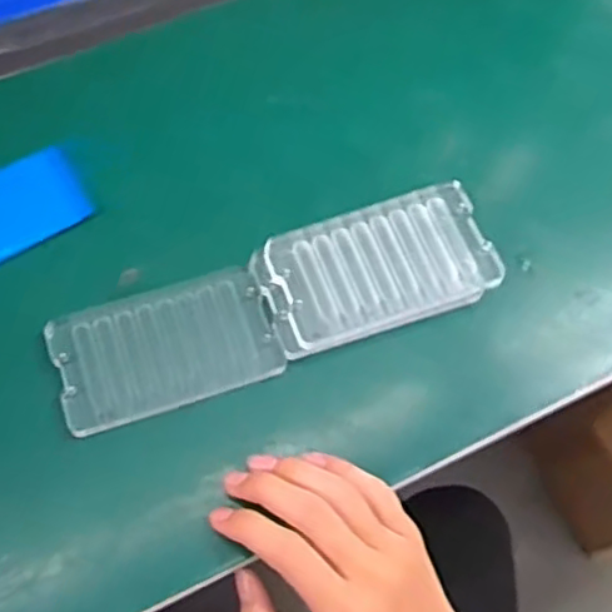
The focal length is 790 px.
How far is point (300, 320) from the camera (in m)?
0.434
